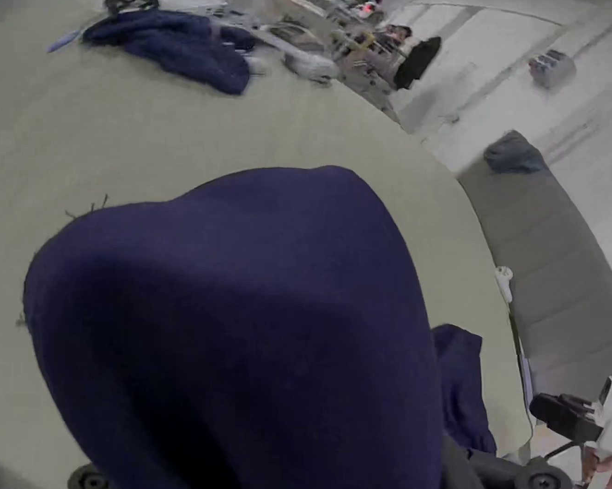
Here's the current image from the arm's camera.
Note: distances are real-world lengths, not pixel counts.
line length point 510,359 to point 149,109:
36 inches.
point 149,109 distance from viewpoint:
12 inches.
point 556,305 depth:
21 inches.
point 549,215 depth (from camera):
26 inches.
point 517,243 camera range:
29 inches.
